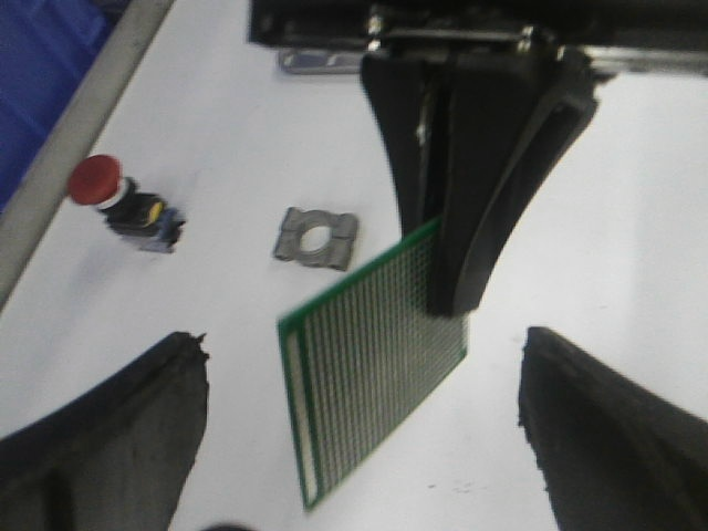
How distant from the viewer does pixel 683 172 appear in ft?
1.030

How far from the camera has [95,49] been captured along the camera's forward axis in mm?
490

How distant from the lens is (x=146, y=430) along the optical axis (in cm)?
8.8

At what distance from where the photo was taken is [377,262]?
5.14 inches

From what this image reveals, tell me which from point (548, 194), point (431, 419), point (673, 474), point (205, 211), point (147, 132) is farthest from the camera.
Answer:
point (147, 132)

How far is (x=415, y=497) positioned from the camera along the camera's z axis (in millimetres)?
271

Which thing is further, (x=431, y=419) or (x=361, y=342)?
(x=431, y=419)

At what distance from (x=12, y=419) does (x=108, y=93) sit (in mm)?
286

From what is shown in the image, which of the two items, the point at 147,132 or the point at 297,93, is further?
the point at 147,132

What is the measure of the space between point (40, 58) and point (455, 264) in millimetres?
430

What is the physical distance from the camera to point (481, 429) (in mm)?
277

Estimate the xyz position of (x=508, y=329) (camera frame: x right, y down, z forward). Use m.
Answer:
(0.084, 0.048, 0.298)

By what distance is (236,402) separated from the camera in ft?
1.065

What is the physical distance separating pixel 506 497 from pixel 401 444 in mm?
56

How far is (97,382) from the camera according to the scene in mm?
360

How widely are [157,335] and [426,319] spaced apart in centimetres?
26.2

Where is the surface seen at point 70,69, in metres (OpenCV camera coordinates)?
(-0.243, -0.147, 0.467)

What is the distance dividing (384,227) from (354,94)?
12.8 cm

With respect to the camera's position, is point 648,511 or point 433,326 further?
point 433,326

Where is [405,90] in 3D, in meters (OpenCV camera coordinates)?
(0.013, -0.039, 0.141)

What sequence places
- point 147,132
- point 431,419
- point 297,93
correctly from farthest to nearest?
point 147,132
point 297,93
point 431,419

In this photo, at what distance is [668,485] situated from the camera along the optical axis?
6.7 centimetres

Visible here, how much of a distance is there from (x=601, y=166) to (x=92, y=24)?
17.18 inches
